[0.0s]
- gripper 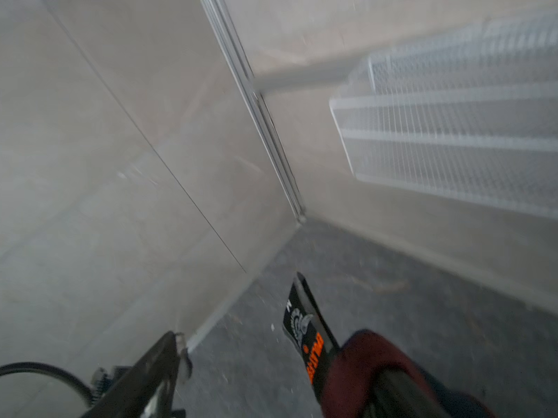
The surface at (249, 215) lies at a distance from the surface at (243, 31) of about 17.5 in.
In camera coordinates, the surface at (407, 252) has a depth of 22.7 in.
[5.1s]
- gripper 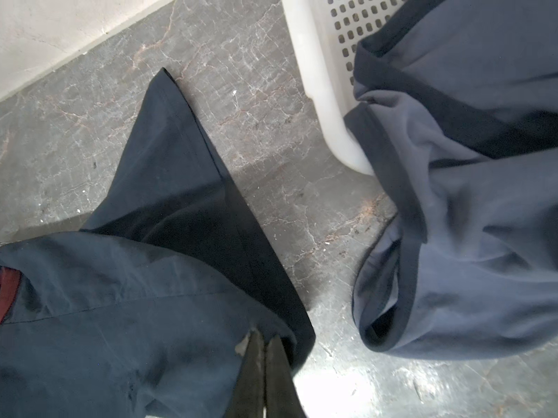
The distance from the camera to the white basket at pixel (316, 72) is 6.1 in.
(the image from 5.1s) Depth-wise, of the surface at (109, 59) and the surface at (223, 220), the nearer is the surface at (223, 220).
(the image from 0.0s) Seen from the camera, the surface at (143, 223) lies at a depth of 20.9 in.
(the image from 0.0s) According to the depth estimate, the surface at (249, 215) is 28.6 in from the camera.
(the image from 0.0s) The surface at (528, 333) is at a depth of 16.1 in.
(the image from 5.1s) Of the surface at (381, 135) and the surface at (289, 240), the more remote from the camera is the surface at (289, 240).
